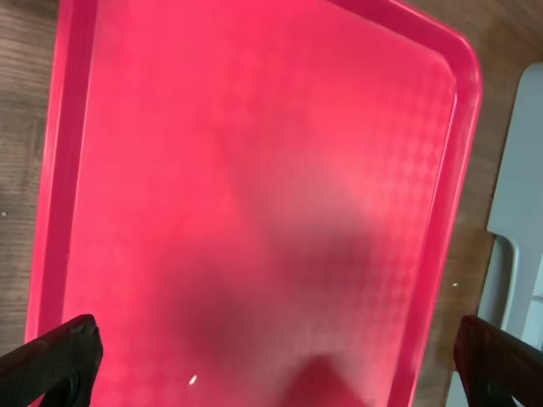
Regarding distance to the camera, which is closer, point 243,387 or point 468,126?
point 243,387

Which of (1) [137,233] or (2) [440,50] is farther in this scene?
(2) [440,50]

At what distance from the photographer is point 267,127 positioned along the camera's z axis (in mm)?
234

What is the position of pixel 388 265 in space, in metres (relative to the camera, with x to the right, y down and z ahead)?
(0.099, 0.052, 0.306)

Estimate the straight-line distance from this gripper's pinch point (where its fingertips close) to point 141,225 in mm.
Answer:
138

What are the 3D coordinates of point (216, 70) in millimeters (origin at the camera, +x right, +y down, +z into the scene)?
(-32, -77, 213)

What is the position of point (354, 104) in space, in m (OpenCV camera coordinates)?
(0.060, -0.071, 0.262)

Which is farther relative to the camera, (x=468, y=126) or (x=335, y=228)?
(x=468, y=126)

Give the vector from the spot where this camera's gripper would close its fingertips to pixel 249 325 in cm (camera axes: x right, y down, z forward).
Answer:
(-1.7, 5.0, 15.8)

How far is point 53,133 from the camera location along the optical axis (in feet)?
0.559

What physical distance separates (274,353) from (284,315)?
29mm

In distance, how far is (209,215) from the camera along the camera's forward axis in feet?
0.743

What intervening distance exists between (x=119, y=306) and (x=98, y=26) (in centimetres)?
15.0

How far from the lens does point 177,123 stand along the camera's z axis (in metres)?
0.208

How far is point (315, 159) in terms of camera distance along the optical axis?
10.03 inches

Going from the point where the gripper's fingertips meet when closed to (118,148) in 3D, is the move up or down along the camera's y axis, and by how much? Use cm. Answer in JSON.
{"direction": "up", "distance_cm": 6.3}

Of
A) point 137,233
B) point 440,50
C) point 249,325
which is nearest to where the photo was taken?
point 137,233

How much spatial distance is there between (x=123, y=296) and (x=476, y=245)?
0.331 m

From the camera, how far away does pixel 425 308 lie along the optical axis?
32.2 centimetres

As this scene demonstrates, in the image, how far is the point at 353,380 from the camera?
1.018 ft

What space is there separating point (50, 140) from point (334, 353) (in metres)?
0.247

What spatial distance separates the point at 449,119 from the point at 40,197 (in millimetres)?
302

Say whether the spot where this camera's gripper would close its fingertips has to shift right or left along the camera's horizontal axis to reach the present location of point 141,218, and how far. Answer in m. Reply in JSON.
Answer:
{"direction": "left", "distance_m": 0.074}

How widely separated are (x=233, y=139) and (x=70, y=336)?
16.0 centimetres

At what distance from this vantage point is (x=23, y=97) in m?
0.176

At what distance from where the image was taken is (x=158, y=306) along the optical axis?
0.221m

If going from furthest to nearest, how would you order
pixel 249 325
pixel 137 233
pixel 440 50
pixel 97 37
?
1. pixel 440 50
2. pixel 249 325
3. pixel 137 233
4. pixel 97 37
